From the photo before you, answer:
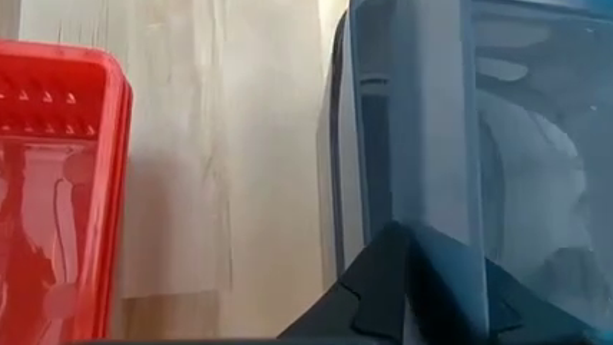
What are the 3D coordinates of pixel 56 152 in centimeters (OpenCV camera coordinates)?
(-10.5, -0.9, 21.3)

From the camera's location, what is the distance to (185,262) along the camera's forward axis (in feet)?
0.698

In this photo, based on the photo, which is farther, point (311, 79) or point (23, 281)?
point (311, 79)

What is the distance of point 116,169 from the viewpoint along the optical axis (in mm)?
157

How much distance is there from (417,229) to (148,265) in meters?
0.152

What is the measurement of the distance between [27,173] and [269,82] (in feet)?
0.363

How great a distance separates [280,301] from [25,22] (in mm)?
169

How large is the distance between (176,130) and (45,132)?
51mm

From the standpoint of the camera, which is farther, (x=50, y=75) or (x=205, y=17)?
(x=205, y=17)

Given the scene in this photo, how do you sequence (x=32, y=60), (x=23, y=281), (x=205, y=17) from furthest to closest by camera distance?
(x=205, y=17) → (x=23, y=281) → (x=32, y=60)

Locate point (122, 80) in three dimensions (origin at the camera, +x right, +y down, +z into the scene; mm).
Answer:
(-59, -30, 159)

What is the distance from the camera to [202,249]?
0.215 meters

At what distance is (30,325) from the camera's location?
0.197 meters

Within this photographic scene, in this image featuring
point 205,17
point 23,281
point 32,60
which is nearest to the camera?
point 32,60

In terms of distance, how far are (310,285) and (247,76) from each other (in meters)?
0.106

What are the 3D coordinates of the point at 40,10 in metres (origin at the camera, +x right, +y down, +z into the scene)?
(-0.119, -0.073, 0.225)

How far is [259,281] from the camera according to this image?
216mm

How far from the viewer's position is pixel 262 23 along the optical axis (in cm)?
24.1

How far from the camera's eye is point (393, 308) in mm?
65

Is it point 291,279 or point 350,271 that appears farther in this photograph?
point 291,279

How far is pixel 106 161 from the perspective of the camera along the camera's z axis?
0.152m

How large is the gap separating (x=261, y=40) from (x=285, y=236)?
9.9 centimetres

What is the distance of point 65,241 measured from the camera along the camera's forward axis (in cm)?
20.6
